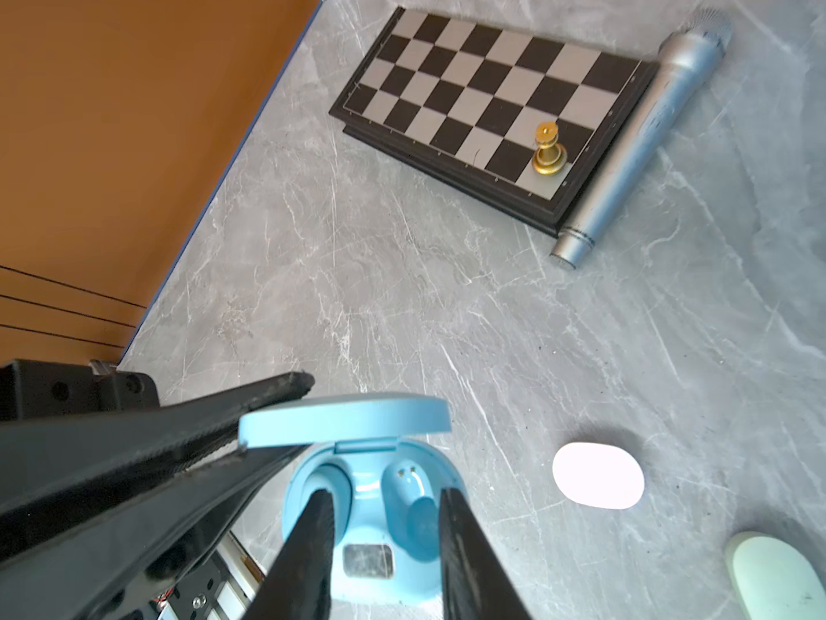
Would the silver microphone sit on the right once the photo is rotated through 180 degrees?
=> No
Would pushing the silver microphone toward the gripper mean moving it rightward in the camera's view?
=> No
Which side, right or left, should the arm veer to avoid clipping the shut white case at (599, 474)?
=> Left
